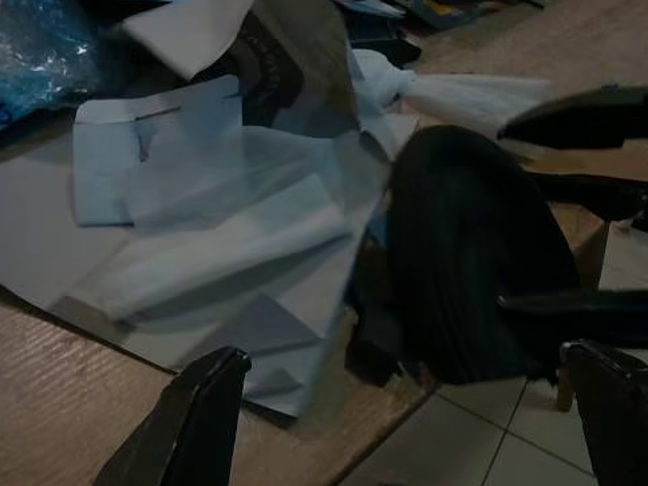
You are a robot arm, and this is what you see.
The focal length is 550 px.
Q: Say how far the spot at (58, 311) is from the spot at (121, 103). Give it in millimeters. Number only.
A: 108
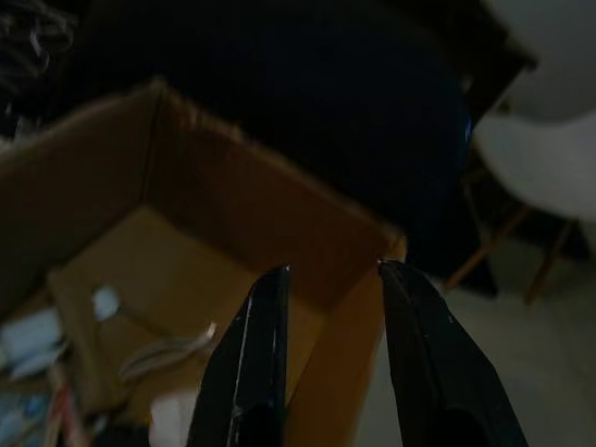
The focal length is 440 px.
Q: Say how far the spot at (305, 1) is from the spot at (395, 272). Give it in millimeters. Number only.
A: 381
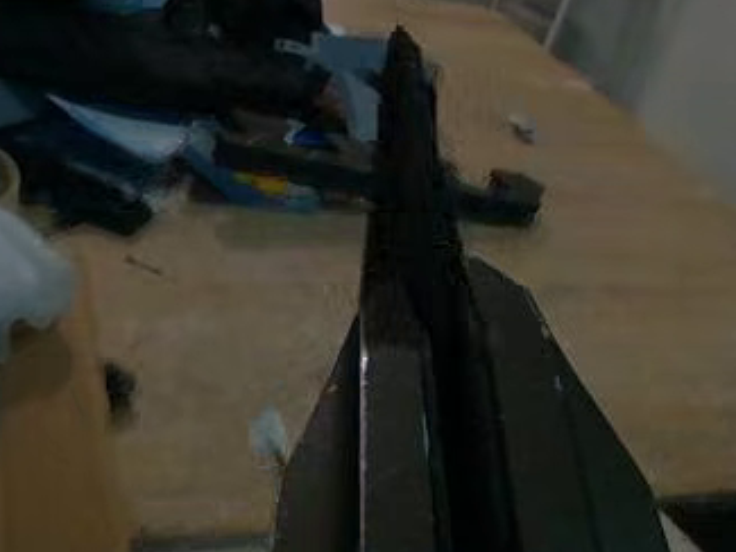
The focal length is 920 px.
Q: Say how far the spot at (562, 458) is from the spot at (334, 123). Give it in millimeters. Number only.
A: 481
